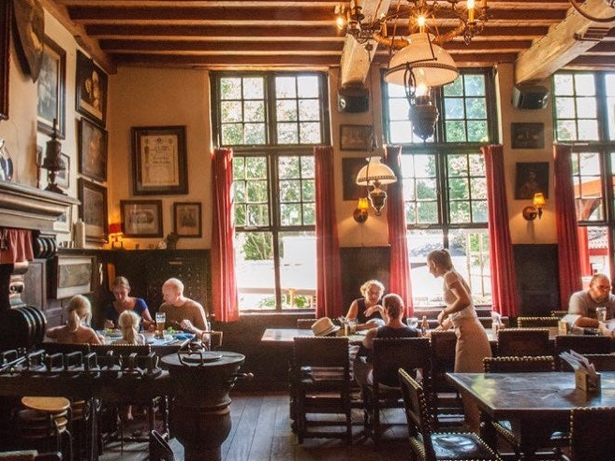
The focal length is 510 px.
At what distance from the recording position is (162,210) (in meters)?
7.26

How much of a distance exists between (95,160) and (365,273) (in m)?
3.97

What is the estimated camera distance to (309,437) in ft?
14.5

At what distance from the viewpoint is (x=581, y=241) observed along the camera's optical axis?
7.69m

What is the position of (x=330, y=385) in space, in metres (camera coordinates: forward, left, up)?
(4.64, -0.22, -1.43)

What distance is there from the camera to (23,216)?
3.95 meters

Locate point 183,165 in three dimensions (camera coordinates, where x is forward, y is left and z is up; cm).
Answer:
(732, 179, 92)

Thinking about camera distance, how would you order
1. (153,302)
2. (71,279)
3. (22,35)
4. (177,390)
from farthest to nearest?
(153,302)
(71,279)
(22,35)
(177,390)

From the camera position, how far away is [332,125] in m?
7.51

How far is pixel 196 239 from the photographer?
7.25 metres

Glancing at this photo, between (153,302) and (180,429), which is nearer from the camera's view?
(180,429)

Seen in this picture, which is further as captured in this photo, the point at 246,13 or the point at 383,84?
the point at 383,84

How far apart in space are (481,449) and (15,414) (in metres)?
3.25

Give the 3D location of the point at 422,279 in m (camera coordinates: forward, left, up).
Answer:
(7.48, -1.70, -0.72)

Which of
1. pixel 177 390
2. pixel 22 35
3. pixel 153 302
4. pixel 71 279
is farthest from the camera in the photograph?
pixel 153 302

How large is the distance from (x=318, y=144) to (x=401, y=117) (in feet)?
4.34

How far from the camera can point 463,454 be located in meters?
2.74

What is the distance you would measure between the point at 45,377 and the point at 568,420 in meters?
2.90

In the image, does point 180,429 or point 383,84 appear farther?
point 383,84

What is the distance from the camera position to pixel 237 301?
23.3 ft

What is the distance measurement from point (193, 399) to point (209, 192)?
5.06m

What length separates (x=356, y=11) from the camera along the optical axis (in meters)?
3.16

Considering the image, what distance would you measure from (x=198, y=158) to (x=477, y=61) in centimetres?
436
